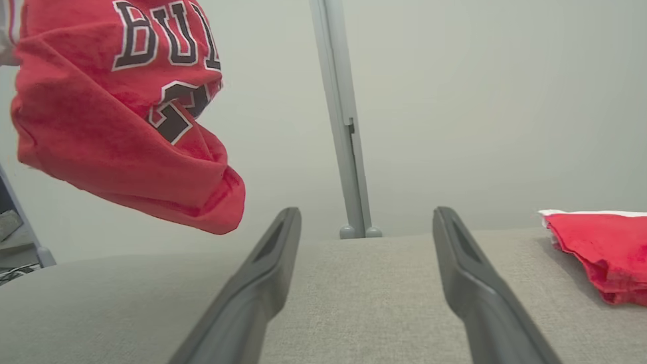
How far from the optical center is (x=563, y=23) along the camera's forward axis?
54.1 centimetres

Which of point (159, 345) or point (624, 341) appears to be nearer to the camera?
point (624, 341)

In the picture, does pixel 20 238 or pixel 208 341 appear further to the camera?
pixel 20 238

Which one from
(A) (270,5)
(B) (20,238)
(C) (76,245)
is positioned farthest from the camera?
(B) (20,238)

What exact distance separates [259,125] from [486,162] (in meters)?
0.510

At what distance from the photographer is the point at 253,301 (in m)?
0.075

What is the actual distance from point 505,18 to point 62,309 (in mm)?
810

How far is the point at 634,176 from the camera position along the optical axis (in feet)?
1.921

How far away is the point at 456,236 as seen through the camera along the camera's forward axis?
0.287ft

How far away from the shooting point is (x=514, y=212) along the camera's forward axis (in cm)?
67.6

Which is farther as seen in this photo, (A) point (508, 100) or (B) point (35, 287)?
(A) point (508, 100)

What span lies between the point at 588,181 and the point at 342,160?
52.2cm

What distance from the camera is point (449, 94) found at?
24.97 inches

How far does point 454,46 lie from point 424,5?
0.306 feet

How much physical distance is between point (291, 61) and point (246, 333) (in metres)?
0.703

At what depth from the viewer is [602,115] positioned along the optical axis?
1.867 ft

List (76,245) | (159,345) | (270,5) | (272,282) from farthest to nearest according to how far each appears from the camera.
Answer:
(76,245), (270,5), (159,345), (272,282)

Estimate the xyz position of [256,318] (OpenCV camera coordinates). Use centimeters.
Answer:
(-1.5, 3.0, 7.4)

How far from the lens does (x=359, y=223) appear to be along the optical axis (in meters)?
0.803

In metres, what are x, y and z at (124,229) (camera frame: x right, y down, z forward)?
(-0.552, 0.133, 0.970)

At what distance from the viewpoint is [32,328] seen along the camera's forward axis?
39.9 centimetres

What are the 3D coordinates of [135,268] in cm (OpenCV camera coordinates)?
(-28.1, 12.9, 51.8)

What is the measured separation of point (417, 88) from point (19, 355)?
688 millimetres
